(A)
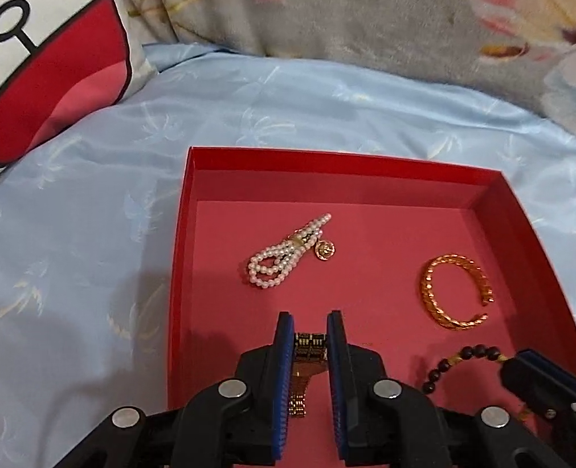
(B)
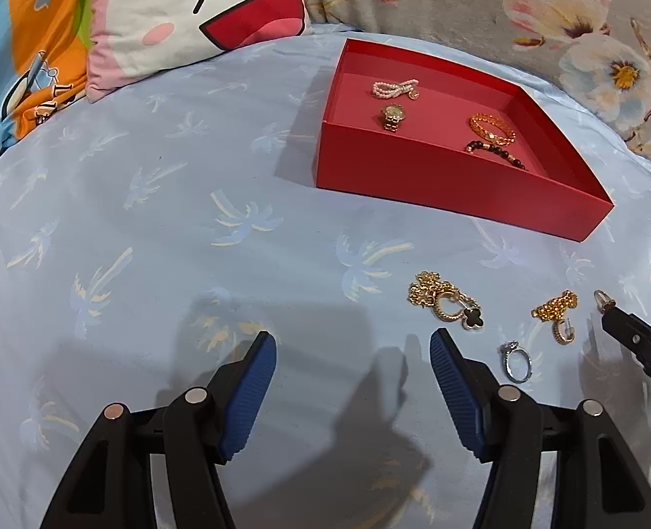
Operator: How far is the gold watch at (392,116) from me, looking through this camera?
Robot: 9.6 inches.
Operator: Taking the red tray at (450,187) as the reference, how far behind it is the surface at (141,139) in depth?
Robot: 1.2 inches.
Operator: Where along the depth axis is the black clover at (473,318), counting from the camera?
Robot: 5.9 inches.
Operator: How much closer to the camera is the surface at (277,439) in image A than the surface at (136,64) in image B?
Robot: 7.9 inches.
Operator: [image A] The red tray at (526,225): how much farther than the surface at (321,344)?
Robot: 3.7 inches.
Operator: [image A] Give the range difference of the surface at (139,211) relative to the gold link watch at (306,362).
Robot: 4.1 inches.
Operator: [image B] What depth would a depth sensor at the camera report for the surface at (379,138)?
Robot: 6.3 inches.
